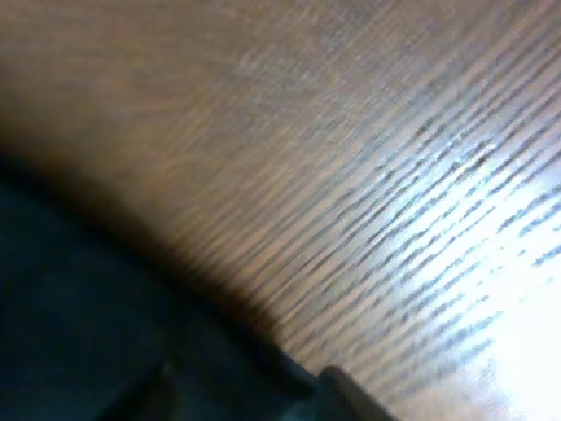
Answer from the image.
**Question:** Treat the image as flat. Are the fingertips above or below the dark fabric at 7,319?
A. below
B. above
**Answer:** A

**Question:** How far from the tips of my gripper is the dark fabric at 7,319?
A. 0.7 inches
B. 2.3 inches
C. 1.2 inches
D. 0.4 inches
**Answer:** B

